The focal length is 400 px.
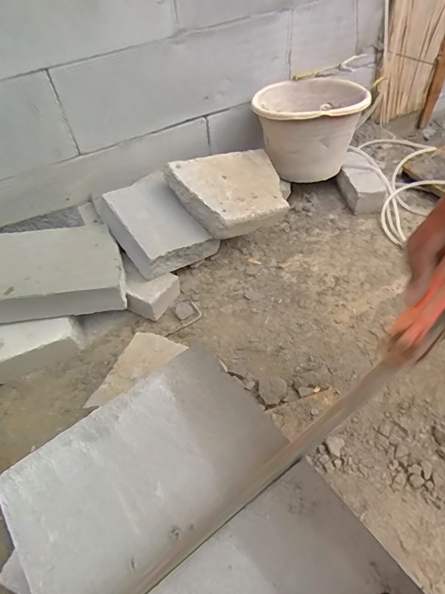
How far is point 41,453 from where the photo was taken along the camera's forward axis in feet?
1.07

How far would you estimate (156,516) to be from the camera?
0.29 meters

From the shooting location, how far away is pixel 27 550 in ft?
0.94

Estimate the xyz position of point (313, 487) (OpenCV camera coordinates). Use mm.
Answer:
(67, 140, 294)

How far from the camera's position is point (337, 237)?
1.05 m

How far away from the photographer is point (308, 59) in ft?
3.57

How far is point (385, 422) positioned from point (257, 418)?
498 mm

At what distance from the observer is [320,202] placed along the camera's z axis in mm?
1147

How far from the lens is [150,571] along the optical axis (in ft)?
0.89

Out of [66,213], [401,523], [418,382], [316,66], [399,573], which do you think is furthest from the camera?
[316,66]

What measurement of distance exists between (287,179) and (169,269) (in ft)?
1.35

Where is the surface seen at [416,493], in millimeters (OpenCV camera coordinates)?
(316, 318, 646)

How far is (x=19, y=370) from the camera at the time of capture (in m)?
0.84

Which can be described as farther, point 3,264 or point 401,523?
point 3,264

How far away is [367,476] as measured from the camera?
0.67m

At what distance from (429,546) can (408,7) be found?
1346mm

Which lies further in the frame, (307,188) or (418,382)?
(307,188)

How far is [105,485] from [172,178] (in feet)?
2.29

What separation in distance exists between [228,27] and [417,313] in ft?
3.03

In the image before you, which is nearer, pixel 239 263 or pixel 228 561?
pixel 228 561

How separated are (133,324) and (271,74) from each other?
767mm

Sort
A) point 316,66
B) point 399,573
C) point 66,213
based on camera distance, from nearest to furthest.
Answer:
point 399,573
point 66,213
point 316,66

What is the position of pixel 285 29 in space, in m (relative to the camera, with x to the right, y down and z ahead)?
(0.167, -0.705, 1.011)
